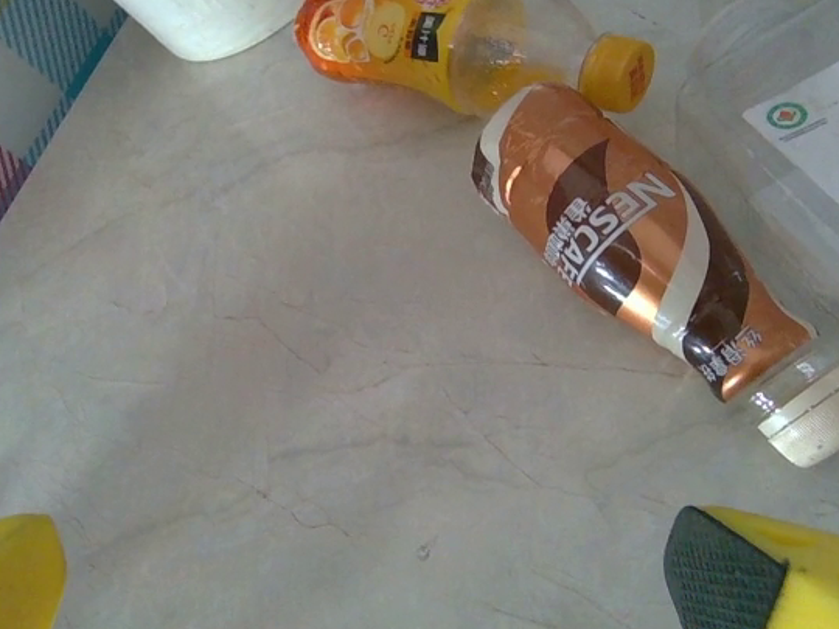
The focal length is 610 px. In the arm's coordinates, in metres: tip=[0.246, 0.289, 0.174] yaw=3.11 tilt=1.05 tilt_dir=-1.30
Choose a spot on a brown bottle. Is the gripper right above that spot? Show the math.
Brown bottle: at (626, 257)
Spot straight below the gripper: (573, 609)
Gap right in the image ~ 0.047 m
Gap up in the image ~ 0.104 m
Image right, in the arm's axes = (cos(yaw), sin(yaw)) = (cos(3.11), sin(3.11)) = (-1.000, 0.032)
Image up, in the arm's axes = (-sin(yaw), cos(yaw)) = (-0.032, -1.000)
Move = gap right * image right + gap up * image up = 0.047 * (-1.000, 0.032) + 0.104 * (-0.032, -1.000) = (-0.050, -0.102) m
New position = tip + move = (0.246, 0.289) + (-0.050, -0.102) = (0.196, 0.187) m
Length of the move = sqrt((-0.050)**2 + (-0.102)**2) = 0.114 m
Lined up (within 0.02 m)? 0.114 >= 0.02, so no
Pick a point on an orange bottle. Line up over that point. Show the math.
Orange bottle: at (440, 39)
Spot straight below the gripper: (573, 609)
Gap right in the image ~ -0.007 m
Gap up in the image ~ 0.241 m
Image right, in the arm's axes = (cos(yaw), sin(yaw)) = (cos(3.11), sin(3.11)) = (-1.000, 0.032)
Image up, in the arm's axes = (-sin(yaw), cos(yaw)) = (-0.032, -1.000)
Move = gap right * image right + gap up * image up = -0.007 * (-1.000, 0.032) + 0.241 * (-0.032, -1.000) = (-0.001, -0.241) m
New position = tip + move = (0.246, 0.289) + (-0.001, -0.241) = (0.245, 0.048) m
Length of the move = sqrt((-0.001)**2 + (-0.241)**2) = 0.241 m
Lined up before the move (within 0.02 m)? 0.241 >= 0.02, so no
